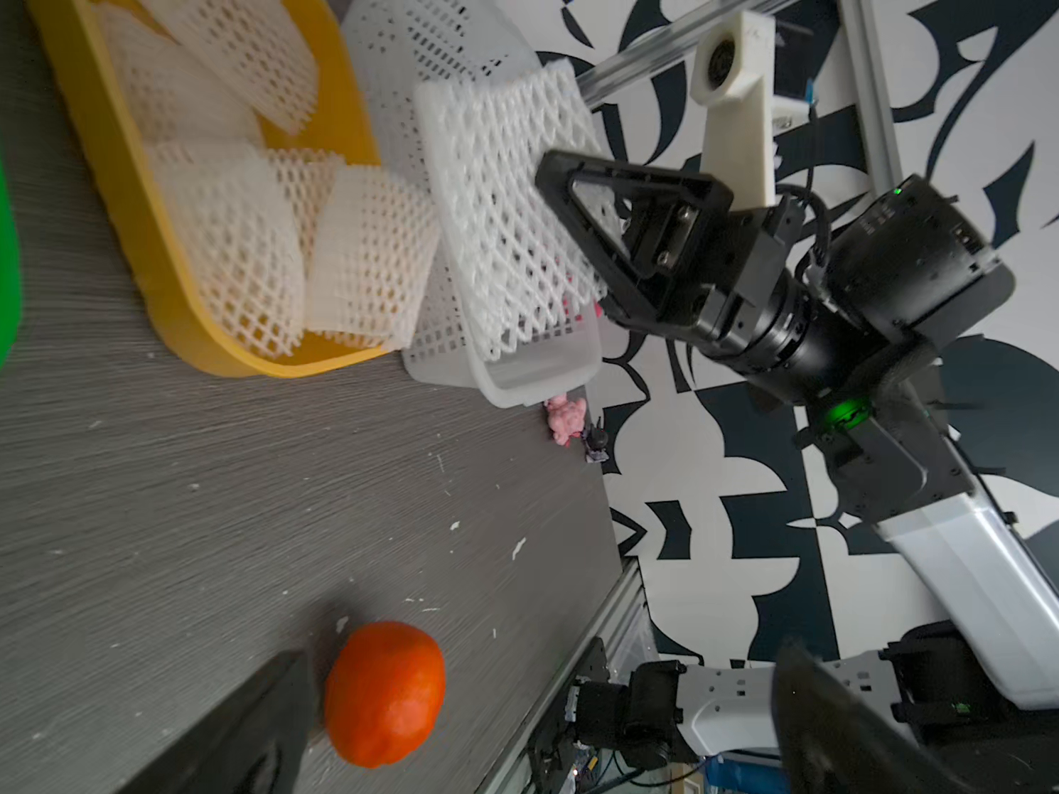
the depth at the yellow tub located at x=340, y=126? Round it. 0.33 meters, roughly.
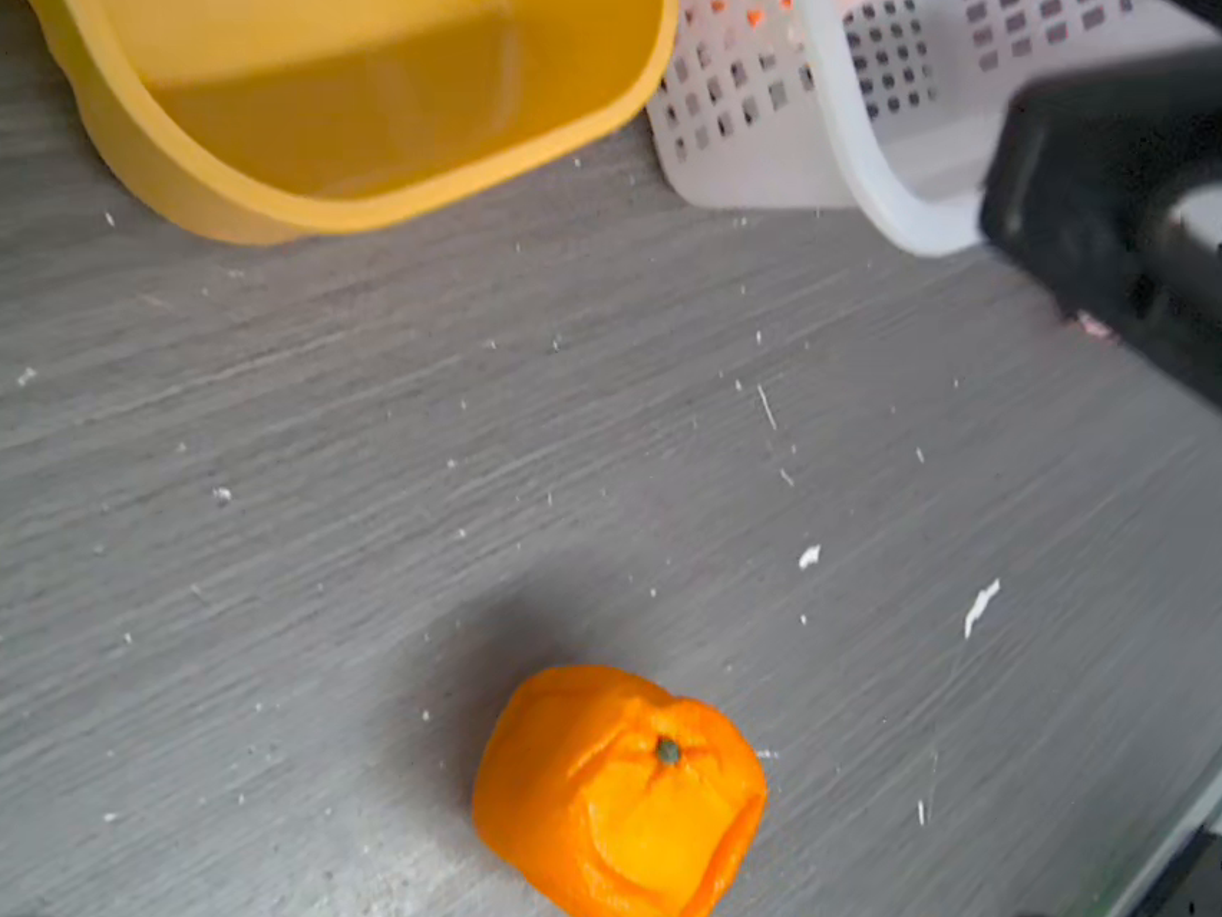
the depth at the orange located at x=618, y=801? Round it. 0.24 meters, roughly.
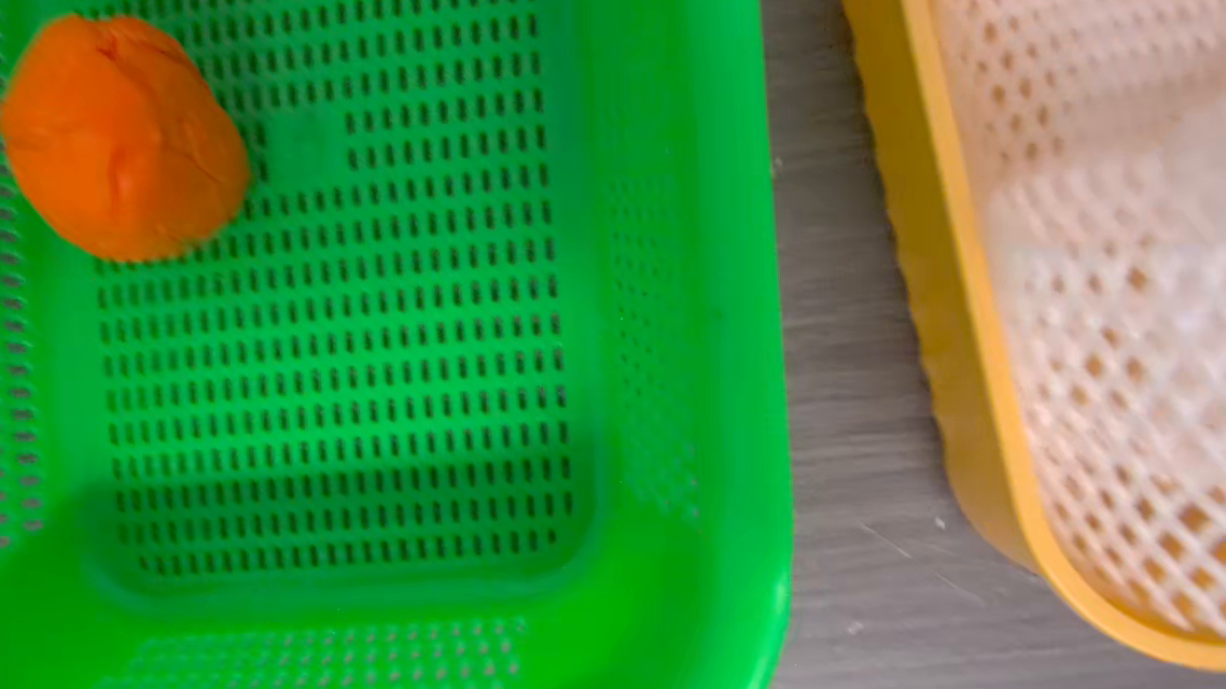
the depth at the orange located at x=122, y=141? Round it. 0.19 meters, roughly.
